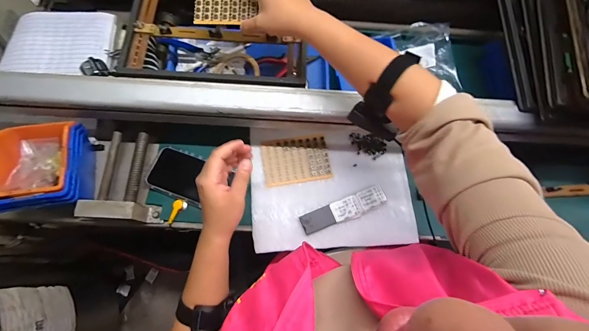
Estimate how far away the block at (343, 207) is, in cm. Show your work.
Edge pixels: (302, 227), (384, 192)
Real size: about 15.3 cm
Size in the image = sqrt((384 - 302)^2 + (227 - 192)^2) = 89 px
Focal length: about 290 px
Depth = focal length * real size / size in the image = 290 * 15.3 / 89 = 49.9 cm
